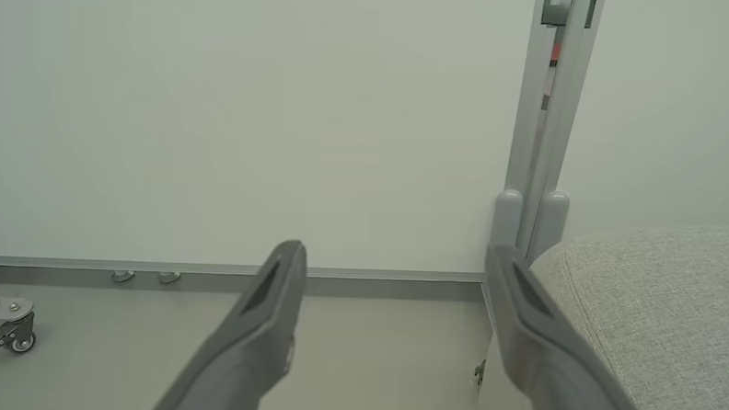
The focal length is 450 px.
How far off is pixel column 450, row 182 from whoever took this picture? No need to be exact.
64 cm

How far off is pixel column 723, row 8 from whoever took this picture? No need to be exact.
50 cm

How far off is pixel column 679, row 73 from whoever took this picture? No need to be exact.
54 cm

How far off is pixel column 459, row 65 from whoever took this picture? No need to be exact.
56 cm

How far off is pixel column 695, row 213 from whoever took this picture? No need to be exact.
62 cm

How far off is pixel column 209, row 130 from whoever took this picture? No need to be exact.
62 cm

